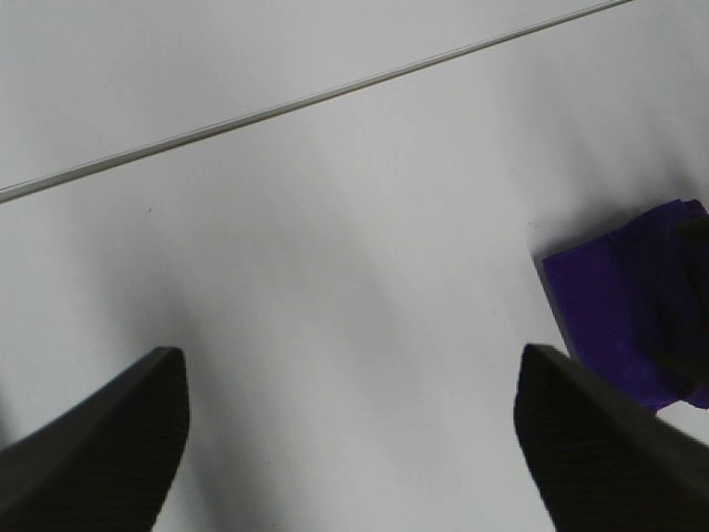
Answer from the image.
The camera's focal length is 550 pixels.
(1) What's the camera depth reading for pixel 273,156? In m, please.
Solution: About 0.352 m.
(2) Pixel 255,26 — depth? In m, please.
Solution: About 0.368 m.
(3) How far from the camera would you say pixel 695,88 is? In m, please.
Solution: About 0.434 m.
(4) Q: distance between pixel 227,391 and pixel 255,26? In m, please.
Solution: About 0.237 m.
